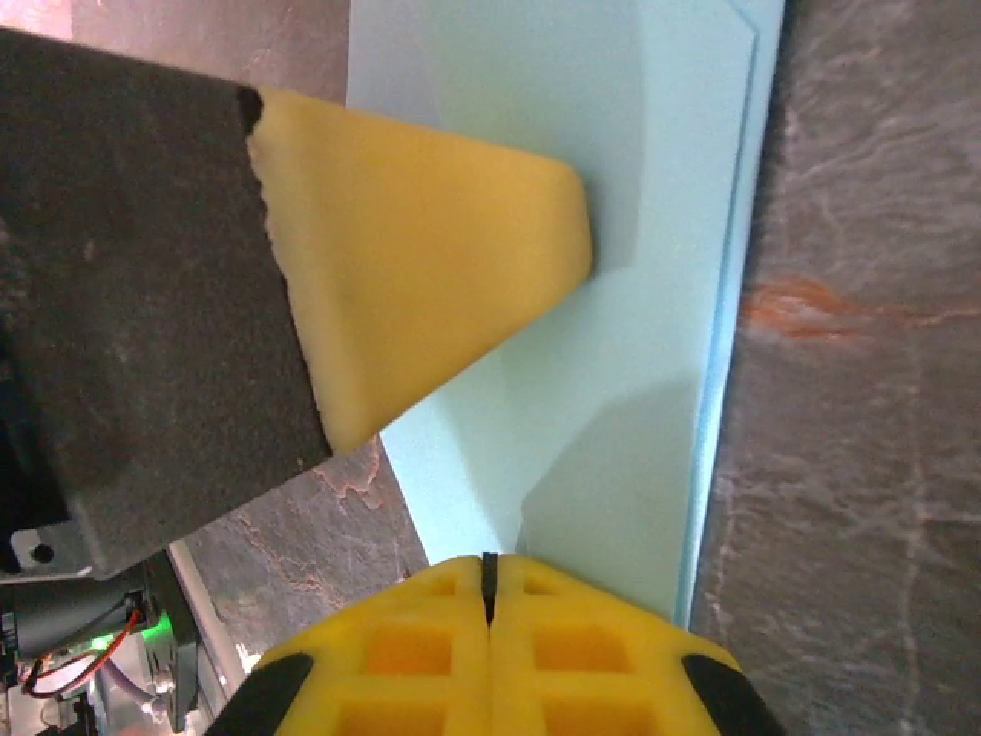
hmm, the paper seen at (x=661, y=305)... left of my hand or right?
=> right
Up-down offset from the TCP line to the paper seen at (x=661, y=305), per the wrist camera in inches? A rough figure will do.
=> up: 2
